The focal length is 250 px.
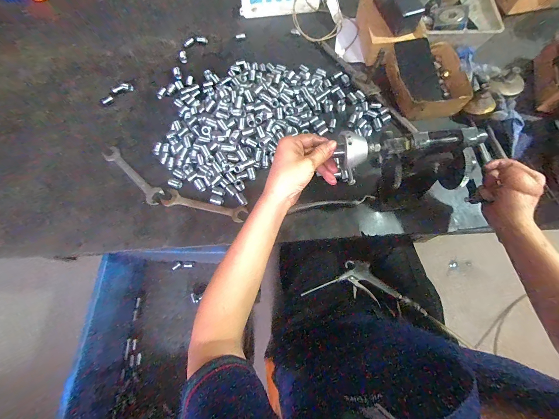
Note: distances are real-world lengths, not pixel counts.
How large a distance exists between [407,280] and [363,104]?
40.1 cm

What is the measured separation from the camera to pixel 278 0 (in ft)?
2.23

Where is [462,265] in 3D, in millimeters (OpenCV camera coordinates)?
(746, 228, 1032)

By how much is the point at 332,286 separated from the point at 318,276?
37mm

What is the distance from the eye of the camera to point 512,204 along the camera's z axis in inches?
14.95

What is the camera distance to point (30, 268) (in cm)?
94.3

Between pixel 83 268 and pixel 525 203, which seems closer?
pixel 525 203

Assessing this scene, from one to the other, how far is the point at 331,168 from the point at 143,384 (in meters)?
0.69

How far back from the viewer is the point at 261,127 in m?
0.52

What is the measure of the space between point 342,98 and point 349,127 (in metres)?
0.08

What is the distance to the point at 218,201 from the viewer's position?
505 mm

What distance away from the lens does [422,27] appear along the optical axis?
0.56 meters

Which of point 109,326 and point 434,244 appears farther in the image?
point 434,244

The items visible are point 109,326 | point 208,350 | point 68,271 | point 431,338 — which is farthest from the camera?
point 68,271

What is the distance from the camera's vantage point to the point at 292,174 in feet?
1.09

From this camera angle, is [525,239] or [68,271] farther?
[68,271]

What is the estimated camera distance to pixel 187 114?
56.8 cm

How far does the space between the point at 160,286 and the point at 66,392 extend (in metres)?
0.26

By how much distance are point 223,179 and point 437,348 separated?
52.4 cm

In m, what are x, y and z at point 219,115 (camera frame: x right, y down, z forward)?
(-0.124, -0.194, 0.522)

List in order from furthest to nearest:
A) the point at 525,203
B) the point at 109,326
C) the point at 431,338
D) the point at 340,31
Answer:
the point at 340,31, the point at 109,326, the point at 431,338, the point at 525,203

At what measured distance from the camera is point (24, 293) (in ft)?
2.86

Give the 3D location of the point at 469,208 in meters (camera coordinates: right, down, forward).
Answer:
(0.370, -0.002, 0.493)
